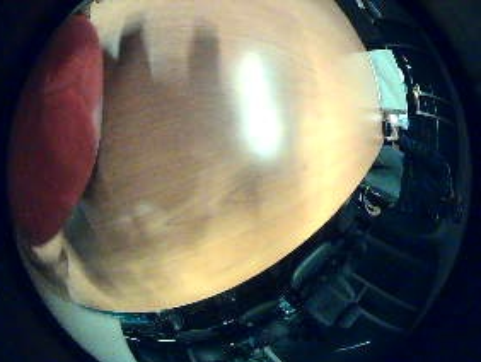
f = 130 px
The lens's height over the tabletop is 8.6 cm.
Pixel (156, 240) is 0.0 cm above the tabletop.
